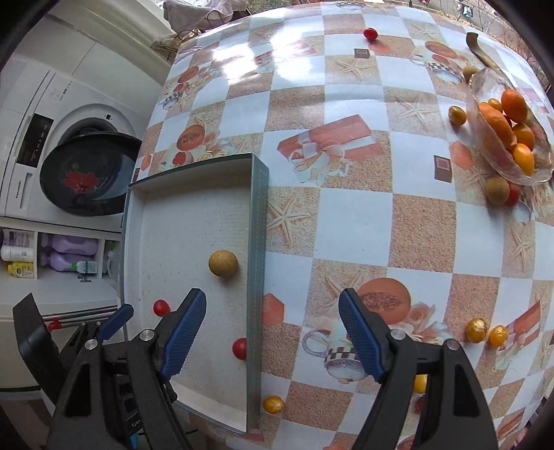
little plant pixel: Not visible.
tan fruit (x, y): (223, 264)
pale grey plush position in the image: Not found.
